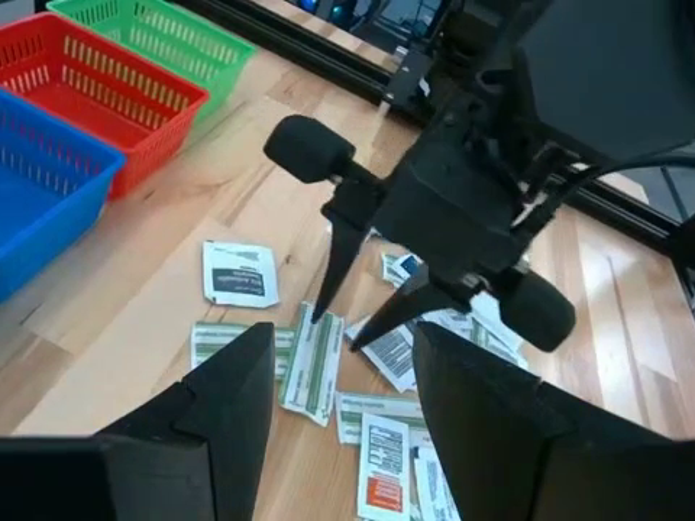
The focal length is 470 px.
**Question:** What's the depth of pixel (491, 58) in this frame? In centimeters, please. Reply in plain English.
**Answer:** In camera coordinates, pixel (491, 58) has a depth of 22.0 centimeters.

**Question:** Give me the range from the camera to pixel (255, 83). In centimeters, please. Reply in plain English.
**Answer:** Pixel (255, 83) has a depth from the camera of 52.7 centimeters.

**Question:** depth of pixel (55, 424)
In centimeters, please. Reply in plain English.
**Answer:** The z-distance from the camera to pixel (55, 424) is 22.1 centimeters.

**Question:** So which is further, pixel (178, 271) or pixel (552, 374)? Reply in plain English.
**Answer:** Between pixel (552, 374) and pixel (178, 271), the one that lies farther from the camera is pixel (552, 374).

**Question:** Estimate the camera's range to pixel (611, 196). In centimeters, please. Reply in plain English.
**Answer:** The distance between the camera and pixel (611, 196) comes out to 64.1 centimeters.

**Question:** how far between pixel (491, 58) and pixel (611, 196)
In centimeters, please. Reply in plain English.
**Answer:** Straight-line distance, pixel (491, 58) to pixel (611, 196): 50.3 centimeters.

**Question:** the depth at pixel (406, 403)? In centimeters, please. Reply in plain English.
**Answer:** Looking through the camera, pixel (406, 403) is about 31.6 centimeters away.

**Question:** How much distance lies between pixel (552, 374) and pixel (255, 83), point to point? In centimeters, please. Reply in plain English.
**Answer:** A straight line from pixel (552, 374) to pixel (255, 83) would be 42.1 centimeters long.

